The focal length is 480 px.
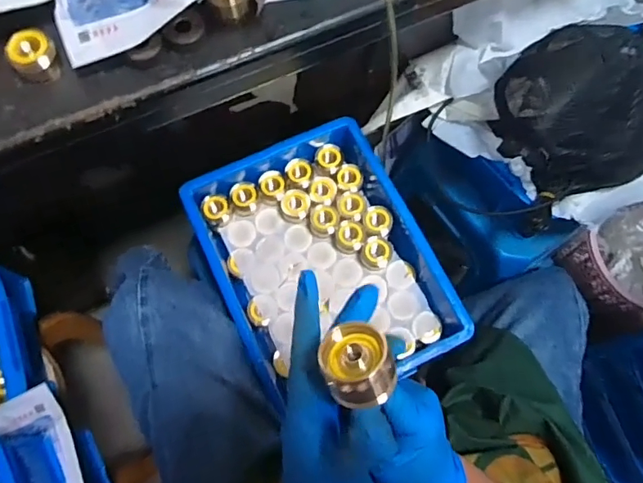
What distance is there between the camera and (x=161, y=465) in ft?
1.57

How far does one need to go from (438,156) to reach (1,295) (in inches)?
26.18

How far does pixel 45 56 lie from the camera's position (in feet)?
1.43

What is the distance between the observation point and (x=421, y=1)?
1.652 feet

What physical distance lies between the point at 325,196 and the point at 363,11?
26.4 cm

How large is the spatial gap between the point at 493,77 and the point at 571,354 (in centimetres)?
37.6

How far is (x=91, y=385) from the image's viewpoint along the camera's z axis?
882 mm

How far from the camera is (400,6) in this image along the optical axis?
0.50m

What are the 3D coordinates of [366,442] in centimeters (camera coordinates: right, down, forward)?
(2.8, 12.4, 29.4)

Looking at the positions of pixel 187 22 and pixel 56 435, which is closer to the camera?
pixel 187 22

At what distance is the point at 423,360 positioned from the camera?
569 mm

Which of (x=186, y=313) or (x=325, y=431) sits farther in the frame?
(x=186, y=313)

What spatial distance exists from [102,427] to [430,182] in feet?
2.44

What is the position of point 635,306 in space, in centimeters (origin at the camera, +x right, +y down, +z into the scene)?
(58.4, 12.1, 88.6)

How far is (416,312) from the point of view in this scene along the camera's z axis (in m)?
0.63

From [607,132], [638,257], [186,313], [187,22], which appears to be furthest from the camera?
[638,257]

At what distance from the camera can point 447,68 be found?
68.6 centimetres

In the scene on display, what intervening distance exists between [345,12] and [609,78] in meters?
0.32

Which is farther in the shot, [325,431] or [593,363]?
[593,363]

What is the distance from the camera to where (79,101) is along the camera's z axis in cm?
45.1

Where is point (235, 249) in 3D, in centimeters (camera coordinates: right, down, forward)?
(-12.0, 1.1, 66.3)

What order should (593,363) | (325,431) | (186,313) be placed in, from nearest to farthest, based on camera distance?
1. (325,431)
2. (186,313)
3. (593,363)

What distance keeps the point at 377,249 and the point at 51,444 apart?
45.6 cm
